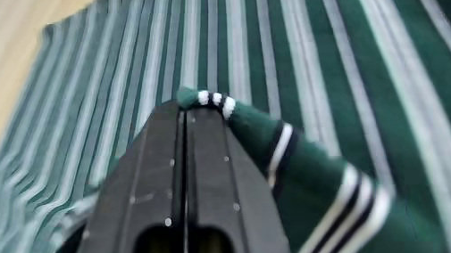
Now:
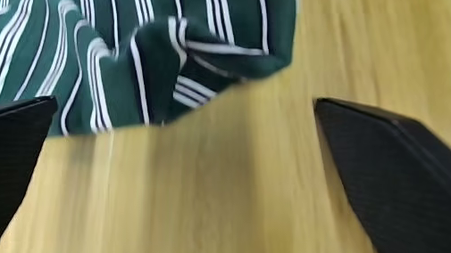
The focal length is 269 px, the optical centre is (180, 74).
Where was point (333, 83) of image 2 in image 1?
out of view
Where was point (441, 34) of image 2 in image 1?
out of view
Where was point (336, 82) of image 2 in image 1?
out of view
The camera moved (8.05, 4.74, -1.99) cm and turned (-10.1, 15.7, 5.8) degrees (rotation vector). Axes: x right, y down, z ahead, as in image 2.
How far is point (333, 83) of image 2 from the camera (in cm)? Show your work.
Match in image 1: out of view, so can't triangulate
Estimated depth ≈ 9.9 cm
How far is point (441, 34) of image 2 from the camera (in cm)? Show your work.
Match in image 1: out of view, so can't triangulate
Estimated depth ≈ 9.0 cm
